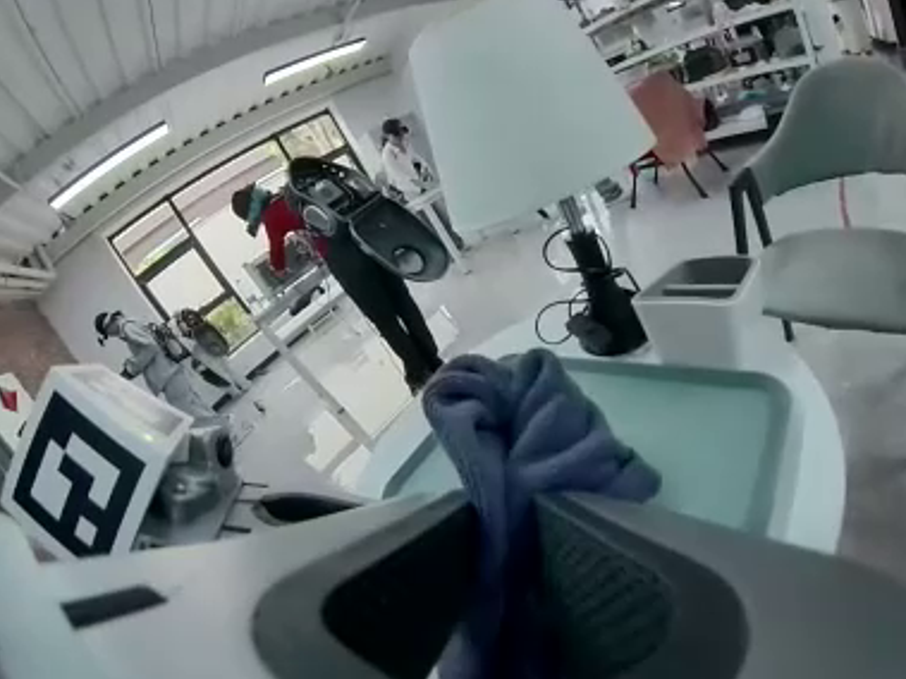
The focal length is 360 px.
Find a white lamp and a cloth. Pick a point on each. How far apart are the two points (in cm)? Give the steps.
White lamp: pixel (524, 113), depth ~ 24.9 cm
Cloth: pixel (519, 431), depth ~ 11.4 cm
Gap in the image plane ~ 18.6 cm
Depth gap = 24.9 - 11.4 = 13.5 cm
Total distance = sqrt(gap in the image plane**2 + depth gap**2) = sqrt(18.6**2 + 13.5**2) = 23.0 cm
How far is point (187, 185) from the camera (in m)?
3.36
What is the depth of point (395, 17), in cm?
321.0
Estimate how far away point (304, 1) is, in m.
2.34
